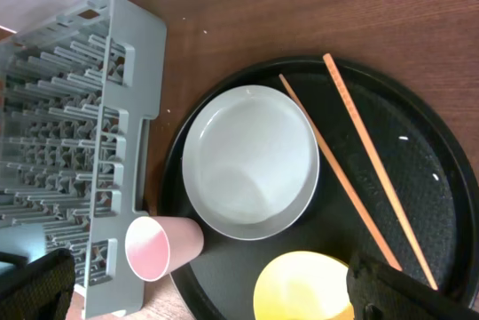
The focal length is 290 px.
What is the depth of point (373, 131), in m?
0.288
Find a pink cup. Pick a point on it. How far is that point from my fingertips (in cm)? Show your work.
Where the fingertips would meet: pixel (208, 265), depth ~ 9.5 cm
Pink cup: pixel (163, 231), depth ~ 33.5 cm
Ahead = object depth - fingertip depth = 33.5 - 9.5 = 24.0 cm
Right of the fingertips ~ -5.3 cm
Down from the fingertips ~ 4.8 cm
Total distance = sqrt(ahead**2 + right**2 + down**2) = sqrt(24.0**2 + (-5.3)**2 + 4.8**2) = 25.0 cm
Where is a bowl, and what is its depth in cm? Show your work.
Position in the image: (250, 152)
Edges: (250, 85), (250, 239)
Size in the image = 239 - 85 = 154 px
True size ~ 18.4 cm
Distance = focal length * true size / size in the image = 290 * 18.4 / 154 = 34.6 cm
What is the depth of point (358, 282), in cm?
8.7
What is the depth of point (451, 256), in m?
0.248
